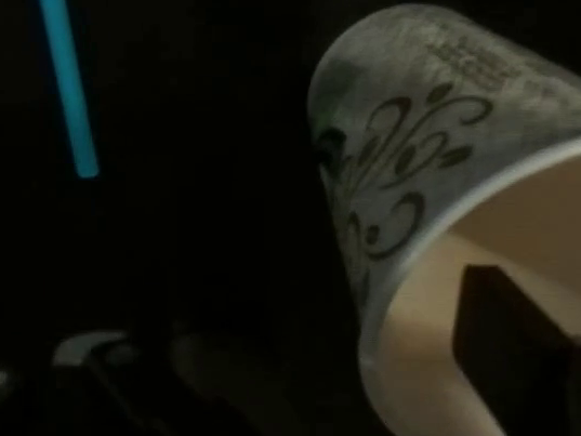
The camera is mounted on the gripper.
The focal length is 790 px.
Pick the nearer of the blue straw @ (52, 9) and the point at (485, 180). The point at (485, 180)
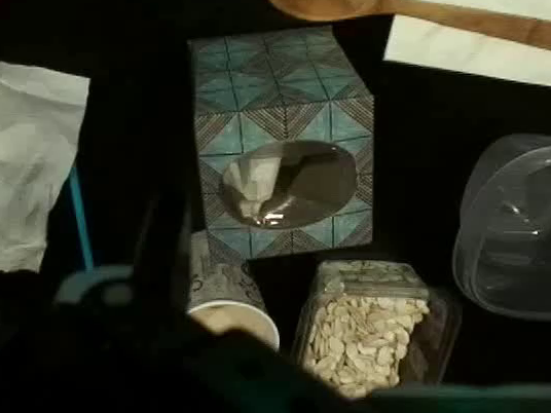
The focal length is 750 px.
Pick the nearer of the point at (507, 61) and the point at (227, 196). The point at (227, 196)
